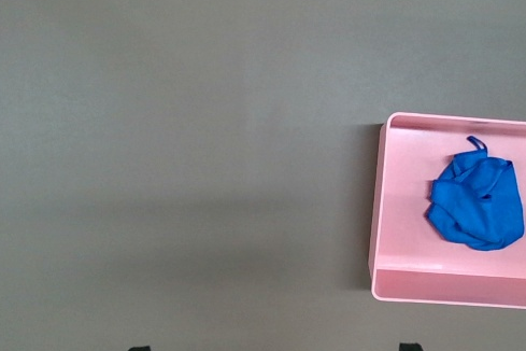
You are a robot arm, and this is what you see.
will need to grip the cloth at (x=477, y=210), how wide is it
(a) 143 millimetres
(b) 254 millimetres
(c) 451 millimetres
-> a
